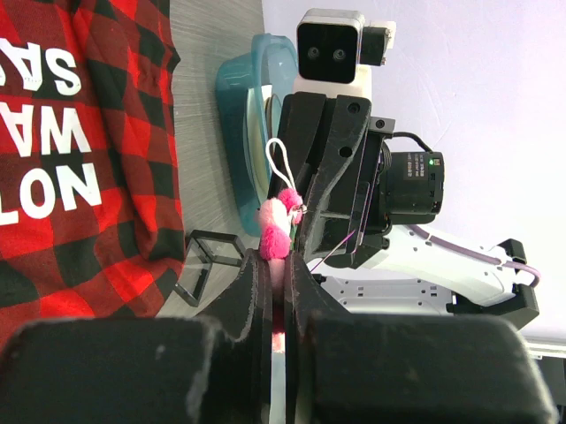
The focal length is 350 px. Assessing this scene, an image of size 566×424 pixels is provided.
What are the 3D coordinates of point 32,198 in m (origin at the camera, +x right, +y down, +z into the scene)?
(-0.187, -0.012, 0.255)

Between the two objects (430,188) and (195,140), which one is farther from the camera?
(195,140)

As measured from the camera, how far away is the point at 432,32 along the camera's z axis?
0.680 m

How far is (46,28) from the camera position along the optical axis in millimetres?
265

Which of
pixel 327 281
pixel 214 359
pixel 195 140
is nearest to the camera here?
pixel 214 359

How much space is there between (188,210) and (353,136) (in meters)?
0.307

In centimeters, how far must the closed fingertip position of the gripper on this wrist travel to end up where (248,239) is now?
50.3

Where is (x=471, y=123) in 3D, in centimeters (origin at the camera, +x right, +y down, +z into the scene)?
(39.4, -19.0, 72.2)

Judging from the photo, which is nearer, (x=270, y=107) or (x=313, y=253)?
(x=313, y=253)

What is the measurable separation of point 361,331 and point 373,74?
0.783m

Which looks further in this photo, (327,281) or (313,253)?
(327,281)

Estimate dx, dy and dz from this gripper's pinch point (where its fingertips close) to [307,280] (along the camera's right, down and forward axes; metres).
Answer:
(0.010, 0.002, -0.045)

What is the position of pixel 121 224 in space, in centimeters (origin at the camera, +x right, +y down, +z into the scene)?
(-16.3, 1.1, 34.6)

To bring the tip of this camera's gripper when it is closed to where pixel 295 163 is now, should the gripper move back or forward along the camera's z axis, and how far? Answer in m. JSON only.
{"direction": "forward", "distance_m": 0.061}

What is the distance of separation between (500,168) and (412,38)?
1.085ft

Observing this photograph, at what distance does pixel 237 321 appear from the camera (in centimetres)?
7.3

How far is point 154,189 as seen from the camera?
0.358 meters

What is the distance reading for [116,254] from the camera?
1.094 feet

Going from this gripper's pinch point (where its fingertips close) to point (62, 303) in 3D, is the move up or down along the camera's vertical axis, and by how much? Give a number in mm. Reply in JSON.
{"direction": "down", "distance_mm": 50}

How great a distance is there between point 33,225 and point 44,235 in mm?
13

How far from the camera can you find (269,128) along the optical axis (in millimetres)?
545

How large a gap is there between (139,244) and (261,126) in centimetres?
24.4

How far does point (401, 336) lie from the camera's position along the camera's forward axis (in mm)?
32

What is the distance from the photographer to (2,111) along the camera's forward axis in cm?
23.1

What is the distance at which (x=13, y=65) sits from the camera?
0.783 feet

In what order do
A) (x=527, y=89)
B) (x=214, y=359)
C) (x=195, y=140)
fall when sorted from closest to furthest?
(x=214, y=359), (x=195, y=140), (x=527, y=89)

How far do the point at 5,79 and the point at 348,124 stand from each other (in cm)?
23.3
